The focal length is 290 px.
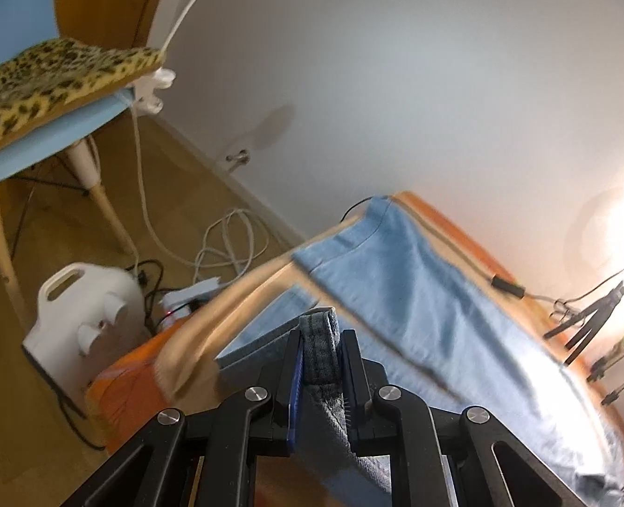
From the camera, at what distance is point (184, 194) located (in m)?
0.806

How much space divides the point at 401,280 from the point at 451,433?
0.259 metres

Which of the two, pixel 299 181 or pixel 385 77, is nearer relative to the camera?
pixel 385 77

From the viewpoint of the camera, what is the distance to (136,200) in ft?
2.342

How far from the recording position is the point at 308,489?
0.133 meters

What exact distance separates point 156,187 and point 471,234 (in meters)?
0.871

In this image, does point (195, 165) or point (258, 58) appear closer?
point (258, 58)

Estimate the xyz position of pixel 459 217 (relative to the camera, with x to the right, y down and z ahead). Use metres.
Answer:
(0.309, -0.079, 0.545)

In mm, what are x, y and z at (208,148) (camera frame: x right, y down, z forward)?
(-368, -371, 920)

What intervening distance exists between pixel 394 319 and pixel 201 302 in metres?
0.357

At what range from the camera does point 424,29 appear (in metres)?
0.427

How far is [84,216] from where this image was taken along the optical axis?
0.586m

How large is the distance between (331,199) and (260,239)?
0.229 metres

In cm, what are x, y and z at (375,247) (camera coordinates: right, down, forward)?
(7.8, -0.8, 34.7)

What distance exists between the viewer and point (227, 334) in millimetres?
194

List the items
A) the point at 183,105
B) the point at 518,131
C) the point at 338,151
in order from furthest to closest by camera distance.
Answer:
1. the point at 183,105
2. the point at 338,151
3. the point at 518,131

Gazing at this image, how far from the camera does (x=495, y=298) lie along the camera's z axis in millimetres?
387

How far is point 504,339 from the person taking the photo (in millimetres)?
299

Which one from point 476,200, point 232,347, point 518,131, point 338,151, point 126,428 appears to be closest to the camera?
point 126,428

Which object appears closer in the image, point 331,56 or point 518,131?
point 518,131

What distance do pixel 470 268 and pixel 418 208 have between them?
16.2 centimetres

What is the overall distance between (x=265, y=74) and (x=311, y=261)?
0.667m

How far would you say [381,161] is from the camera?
60.6 centimetres
